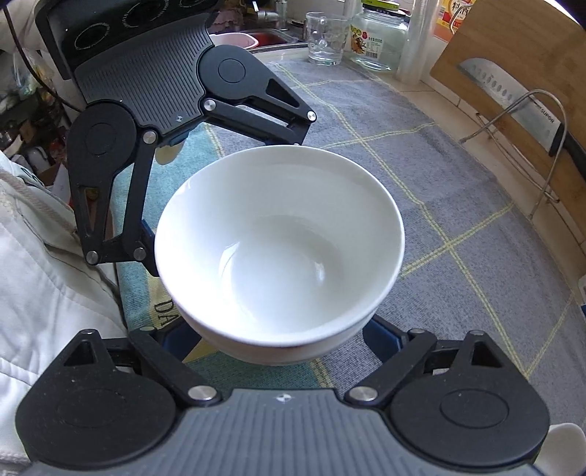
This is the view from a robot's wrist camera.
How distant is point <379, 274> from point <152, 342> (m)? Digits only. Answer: 0.09
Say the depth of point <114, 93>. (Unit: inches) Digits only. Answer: 4
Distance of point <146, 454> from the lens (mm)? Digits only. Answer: 34
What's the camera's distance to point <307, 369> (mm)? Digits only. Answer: 161
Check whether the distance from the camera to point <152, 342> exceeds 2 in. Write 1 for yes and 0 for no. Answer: 1
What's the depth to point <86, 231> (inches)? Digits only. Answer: 4
